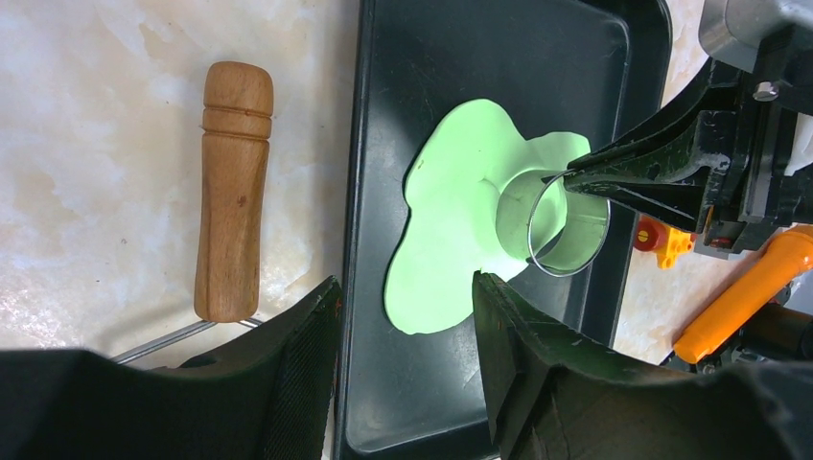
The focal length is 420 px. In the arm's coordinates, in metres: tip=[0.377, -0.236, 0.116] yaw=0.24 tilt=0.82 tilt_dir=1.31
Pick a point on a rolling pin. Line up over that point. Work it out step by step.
Rolling pin: pixel (238, 90)
Where the gripper would land: (342, 242)
Offset right in the image ≈ -0.049 m
Offset up in the image ≈ 0.072 m
Image right, in the arm's axes = (cos(yaw), sin(yaw)) = (cos(0.24), sin(0.24)) = (0.971, 0.238)
Image up, in the arm's axes = (-sin(yaw), cos(yaw)) = (-0.238, 0.971)
Move = offset right × image right + offset up × image up = -0.049 × (0.971, 0.238) + 0.072 × (-0.238, 0.971) = (-0.065, 0.058) m
New position = tip + move = (0.377, -0.236) + (-0.065, 0.058) = (0.312, -0.178) m
Distance to move = √((-0.065)² + 0.058²) = 0.087 m
Already lined up (within 0.02 m)? 0.087 ≥ 0.02, so no
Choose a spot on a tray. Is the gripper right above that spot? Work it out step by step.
Tray: pixel (563, 57)
Where the gripper would land: (342, 242)
Offset right in the image ≈ 0.165 m
Offset up in the image ≈ 0.114 m
Image right, in the arm's axes = (cos(yaw), sin(yaw)) = (cos(0.24), sin(0.24)) = (0.971, 0.238)
Image up, in the arm's axes = (-sin(yaw), cos(yaw)) = (-0.238, 0.971)
Move = offset right × image right + offset up × image up = 0.165 × (0.971, 0.238) + 0.114 × (-0.238, 0.971) = (0.133, 0.150) m
New position = tip + move = (0.377, -0.236) + (0.133, 0.150) = (0.510, -0.086) m
Distance to move = √(0.133² + 0.150²) = 0.200 m
Lined up (within 0.02 m)? 0.200 ≥ 0.02, so no
